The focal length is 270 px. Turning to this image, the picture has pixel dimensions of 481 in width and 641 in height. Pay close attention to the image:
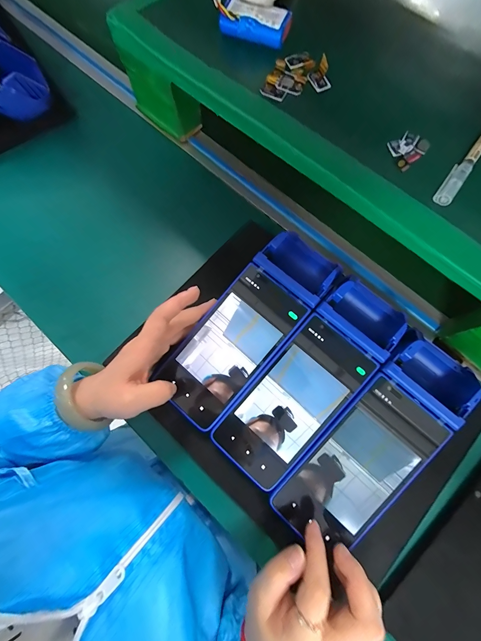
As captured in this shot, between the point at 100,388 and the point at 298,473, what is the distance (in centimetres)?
19.7

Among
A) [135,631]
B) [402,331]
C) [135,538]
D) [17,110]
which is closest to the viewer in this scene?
[135,631]

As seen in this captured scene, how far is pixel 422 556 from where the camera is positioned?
0.25 meters

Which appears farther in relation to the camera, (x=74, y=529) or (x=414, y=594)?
(x=414, y=594)

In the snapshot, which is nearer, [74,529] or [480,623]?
[74,529]

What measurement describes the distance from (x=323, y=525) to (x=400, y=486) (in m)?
0.08

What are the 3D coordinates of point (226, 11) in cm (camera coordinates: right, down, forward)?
(-1.3, -29.0, 27.0)

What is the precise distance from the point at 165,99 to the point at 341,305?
0.33 metres

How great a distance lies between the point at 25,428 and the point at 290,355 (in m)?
0.25

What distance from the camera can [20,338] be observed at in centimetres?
49.1

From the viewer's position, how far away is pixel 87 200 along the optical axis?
413 mm

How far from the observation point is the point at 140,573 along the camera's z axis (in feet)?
0.67

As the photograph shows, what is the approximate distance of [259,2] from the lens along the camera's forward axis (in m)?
0.27

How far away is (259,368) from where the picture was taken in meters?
0.27

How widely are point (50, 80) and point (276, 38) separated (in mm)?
313

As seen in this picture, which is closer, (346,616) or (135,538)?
(346,616)

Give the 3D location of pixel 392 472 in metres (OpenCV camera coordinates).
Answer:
(0.136, 0.137, 0.238)

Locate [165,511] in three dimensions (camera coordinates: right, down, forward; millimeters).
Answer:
(-69, 177, 247)

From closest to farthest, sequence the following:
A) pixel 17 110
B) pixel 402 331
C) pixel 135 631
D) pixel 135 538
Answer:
pixel 135 631, pixel 135 538, pixel 402 331, pixel 17 110

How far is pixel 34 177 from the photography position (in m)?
0.38

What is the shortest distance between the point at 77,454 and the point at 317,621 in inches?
9.56

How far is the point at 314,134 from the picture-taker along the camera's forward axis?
270 mm

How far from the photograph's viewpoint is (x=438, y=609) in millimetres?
239
